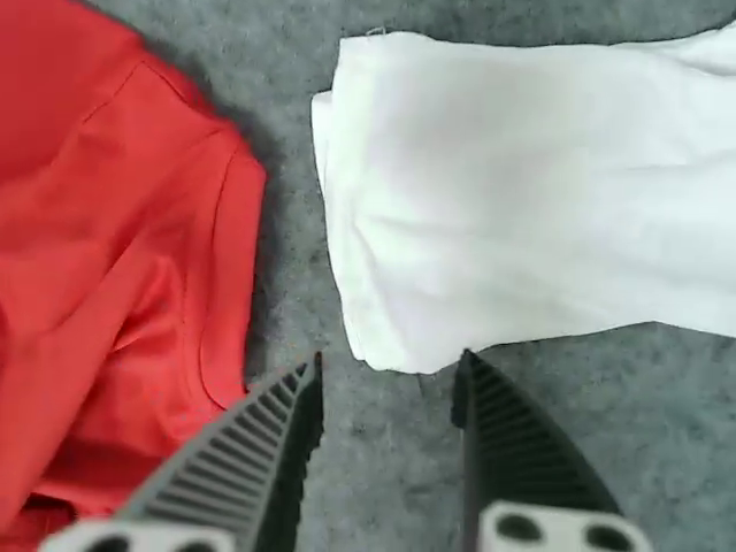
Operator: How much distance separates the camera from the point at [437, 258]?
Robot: ~20.2 centimetres
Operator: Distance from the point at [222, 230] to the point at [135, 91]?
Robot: ~5.9 centimetres
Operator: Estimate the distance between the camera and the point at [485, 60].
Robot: ~18.7 centimetres
